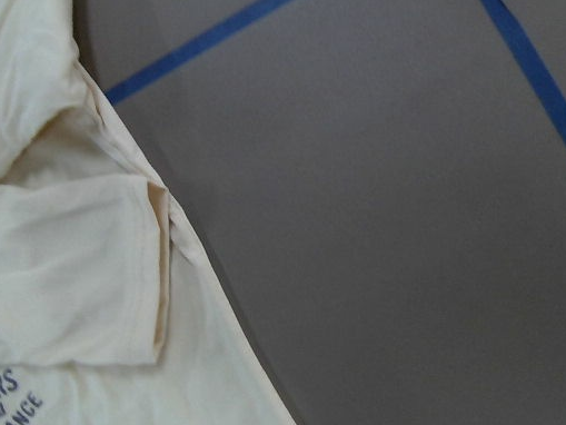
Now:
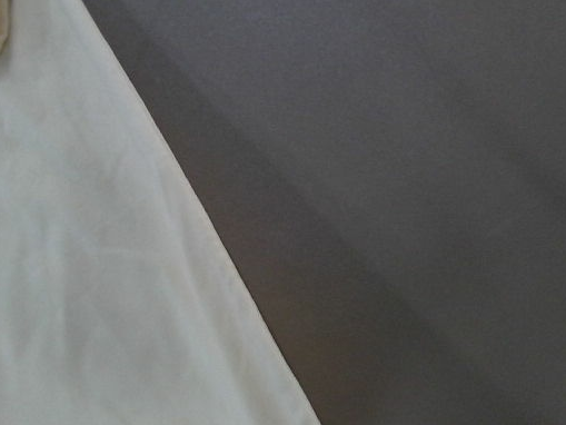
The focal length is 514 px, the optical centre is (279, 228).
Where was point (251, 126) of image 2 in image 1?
[349, 392]
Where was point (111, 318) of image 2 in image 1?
out of view
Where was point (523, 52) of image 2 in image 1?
out of view
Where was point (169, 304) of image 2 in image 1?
out of view
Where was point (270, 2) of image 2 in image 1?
[372, 285]
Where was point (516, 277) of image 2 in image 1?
out of view
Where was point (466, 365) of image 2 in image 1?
out of view
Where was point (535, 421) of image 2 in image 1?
out of view
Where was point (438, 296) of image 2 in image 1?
out of view
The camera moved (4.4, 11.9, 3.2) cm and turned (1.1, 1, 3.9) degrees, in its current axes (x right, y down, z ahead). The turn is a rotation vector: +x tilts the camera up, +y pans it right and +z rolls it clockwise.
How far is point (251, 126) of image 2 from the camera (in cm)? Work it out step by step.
In image 1: (349, 392)
Lens distortion: small
With the camera's turn undone = (349, 392) rotated by (-1.1, -1, -3.9) degrees = (352, 398)
Parallax in y = 398 - 126 = 272 px
Pixels from centre = 398 - 228 = 170 px
Depth = (focal length * move down - pixels from centre * move ahead) / parallax = (514 * 11.9 - 170 * 3.2) / 272 = (6116.6 - 544) / 272 = 5572.6 / 272 = 20.5 cm
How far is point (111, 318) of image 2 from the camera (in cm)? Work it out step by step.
In image 1: out of view, so can't triangulate
Estimated depth ≈ 21.0 cm
